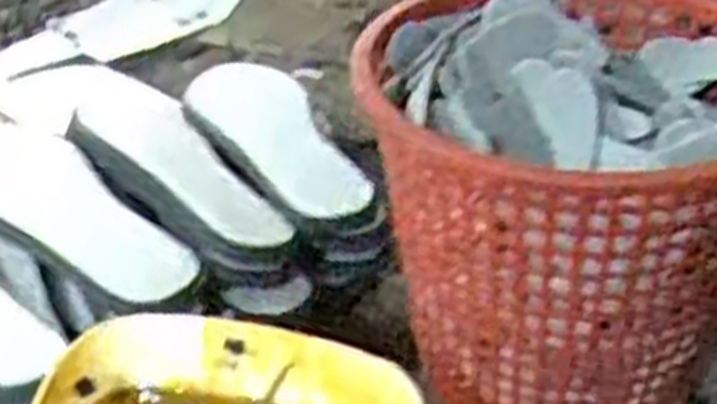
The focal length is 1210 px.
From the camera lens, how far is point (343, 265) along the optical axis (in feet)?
2.851

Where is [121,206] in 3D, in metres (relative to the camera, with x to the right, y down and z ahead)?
(-0.162, 0.003, 0.822)

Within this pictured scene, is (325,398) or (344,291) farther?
(344,291)

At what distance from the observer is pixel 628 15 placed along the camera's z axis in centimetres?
78.2

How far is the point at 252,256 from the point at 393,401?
17.9 cm

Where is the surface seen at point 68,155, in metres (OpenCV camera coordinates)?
(-0.208, -0.033, 0.860)

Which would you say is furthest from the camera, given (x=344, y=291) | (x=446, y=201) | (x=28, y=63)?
(x=28, y=63)

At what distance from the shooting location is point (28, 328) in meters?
0.724

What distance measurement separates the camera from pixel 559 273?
659mm

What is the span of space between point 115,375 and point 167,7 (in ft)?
2.290

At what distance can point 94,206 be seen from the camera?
819 millimetres

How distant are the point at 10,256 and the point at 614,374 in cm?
39.9

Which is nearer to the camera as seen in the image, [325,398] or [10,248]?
[325,398]

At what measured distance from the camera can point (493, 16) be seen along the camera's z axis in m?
0.695

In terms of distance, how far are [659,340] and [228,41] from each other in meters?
0.673

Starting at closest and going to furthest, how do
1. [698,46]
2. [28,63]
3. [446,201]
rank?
[446,201] → [698,46] → [28,63]

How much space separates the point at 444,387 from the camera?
78.0 centimetres

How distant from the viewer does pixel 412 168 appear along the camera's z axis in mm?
668

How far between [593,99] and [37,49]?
2.410 ft

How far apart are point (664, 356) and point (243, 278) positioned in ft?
0.899

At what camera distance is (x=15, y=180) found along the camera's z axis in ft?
2.763

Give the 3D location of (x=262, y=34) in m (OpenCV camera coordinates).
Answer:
(-0.100, -0.174, 1.256)

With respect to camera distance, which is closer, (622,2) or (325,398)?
(325,398)
